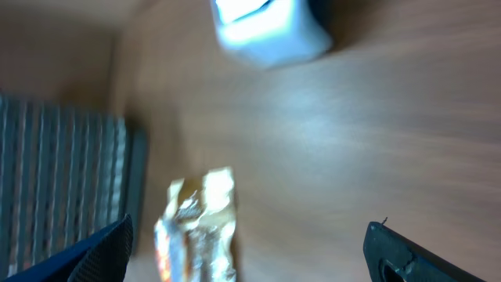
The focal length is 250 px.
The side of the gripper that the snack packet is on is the left.
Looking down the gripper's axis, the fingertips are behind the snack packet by 0.18 m.
